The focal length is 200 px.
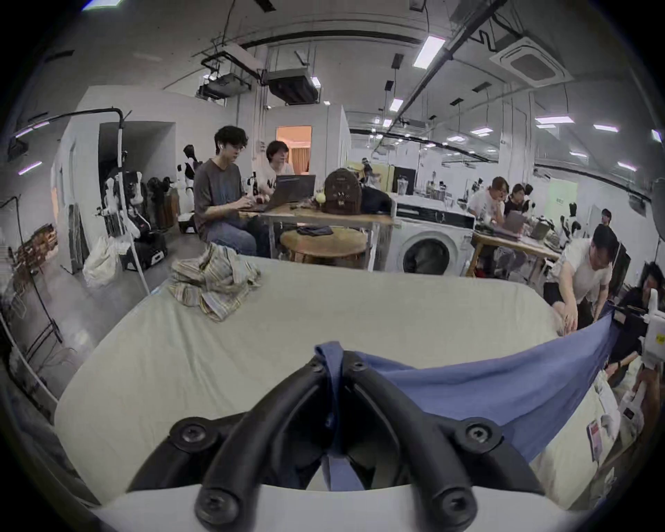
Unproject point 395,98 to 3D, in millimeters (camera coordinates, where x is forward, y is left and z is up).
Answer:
(4354, -1895, 5104)

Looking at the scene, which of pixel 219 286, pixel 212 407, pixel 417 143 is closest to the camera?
pixel 212 407

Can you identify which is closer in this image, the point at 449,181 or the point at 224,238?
the point at 224,238

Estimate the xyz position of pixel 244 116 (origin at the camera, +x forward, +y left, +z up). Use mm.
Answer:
(4137, 2498, 4221)

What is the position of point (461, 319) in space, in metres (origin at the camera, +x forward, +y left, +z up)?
(0.593, -0.458, -0.190)

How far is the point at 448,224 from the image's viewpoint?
111.1 cm

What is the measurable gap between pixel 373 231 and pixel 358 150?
21.309 ft

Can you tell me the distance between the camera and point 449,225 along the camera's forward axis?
1111 millimetres

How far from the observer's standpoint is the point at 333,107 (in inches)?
180.10

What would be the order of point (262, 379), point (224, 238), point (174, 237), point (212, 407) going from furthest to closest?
point (174, 237)
point (224, 238)
point (262, 379)
point (212, 407)

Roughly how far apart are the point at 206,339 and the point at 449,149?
8593 millimetres

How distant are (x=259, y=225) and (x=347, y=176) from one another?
2.593 feet

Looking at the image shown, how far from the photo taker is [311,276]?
2.667ft

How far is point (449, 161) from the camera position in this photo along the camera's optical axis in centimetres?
599.8

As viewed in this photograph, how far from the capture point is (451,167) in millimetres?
6037

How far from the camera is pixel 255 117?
13.950 ft

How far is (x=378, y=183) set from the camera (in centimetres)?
521.2

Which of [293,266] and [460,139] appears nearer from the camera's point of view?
[293,266]

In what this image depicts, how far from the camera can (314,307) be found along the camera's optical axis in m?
0.634

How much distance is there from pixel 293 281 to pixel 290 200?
0.782 m

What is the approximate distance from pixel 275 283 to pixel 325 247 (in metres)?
0.810

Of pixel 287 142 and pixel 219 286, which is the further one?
pixel 287 142

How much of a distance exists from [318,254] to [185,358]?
108.8 centimetres
